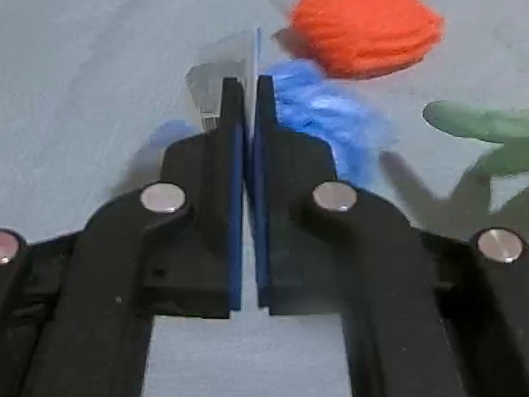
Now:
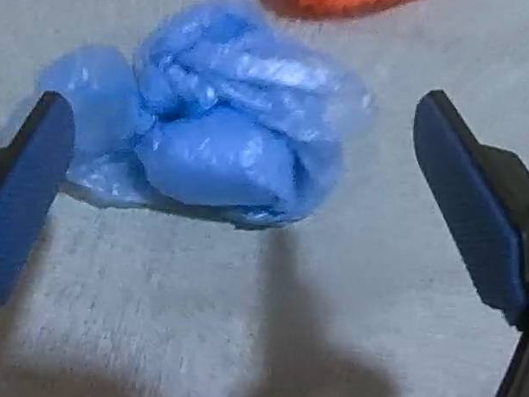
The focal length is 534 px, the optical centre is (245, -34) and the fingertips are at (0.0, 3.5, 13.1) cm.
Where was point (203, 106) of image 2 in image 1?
[299, 125]
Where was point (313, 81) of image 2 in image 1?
[362, 111]
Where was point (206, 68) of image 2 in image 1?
[298, 101]
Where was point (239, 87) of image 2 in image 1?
[319, 113]
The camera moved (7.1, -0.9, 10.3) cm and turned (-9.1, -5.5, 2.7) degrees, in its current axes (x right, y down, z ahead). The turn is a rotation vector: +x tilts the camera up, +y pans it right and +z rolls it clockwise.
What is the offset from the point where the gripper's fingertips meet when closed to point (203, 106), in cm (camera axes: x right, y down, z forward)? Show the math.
Match in image 1: (299, 125)
Lens distortion: small
With the camera's turn undone = (299, 125) rotated by (9.1, 5.5, -2.7) degrees = (354, 34)
Disparity in x = 354 - 203 = 151 px
Pixels from centre = 354 - 245 = 109 px
Depth = (focal length · move right - pixels from centre · move ahead) / disparity = (534 · 7.1 - 109 · 10.3) / 151 = (3791.4 - 1122.7) / 151 = 2668.7 / 151 = 17.7 cm
Right of the camera = (x - centre x) · depth / focal length = (203 - 245) · 17.7 / 534 = -1.4 cm
Down from the camera = (y - centre y) · depth / focal length = (106 - (-34)) · 17.7 / 534 = 4.6 cm
From the fingertips = (right, down, depth) - fingertips = (-1.4, 4.6, 17.7) - (0.0, 3.5, 13.1) = (-1.4, 1.1, 4.6) cm
Would closing now pinch that exact spot? no
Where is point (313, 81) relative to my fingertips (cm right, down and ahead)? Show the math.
Match in image 1: (362, 111)
Lens distortion: small
With the camera's turn undone = (362, 111) rotated by (9.1, 5.5, -2.7) degrees = (418, 19)
Disparity in x = 418 - 313 = 105 px
Pixels from centre = 418 - 245 = 173 px
Depth = (focal length · move right - pixels from centre · move ahead) / disparity = (534 · 7.1 - 173 · 10.3) / 105 = (3791.4 - 1781.9) / 105 = 2009.5 / 105 = 19.1 cm
Right of the camera = (x - centre x) · depth / focal length = (313 - 245) · 19.1 / 534 = 2.4 cm
Down from the camera = (y - centre y) · depth / focal length = (81 - (-34)) · 19.1 / 534 = 4.1 cm
From the fingertips = (right, down, depth) - fingertips = (2.4, 4.1, 19.1) - (0.0, 3.5, 13.1) = (2.4, 0.6, 6.0) cm
Would closing now pinch that exact spot? no
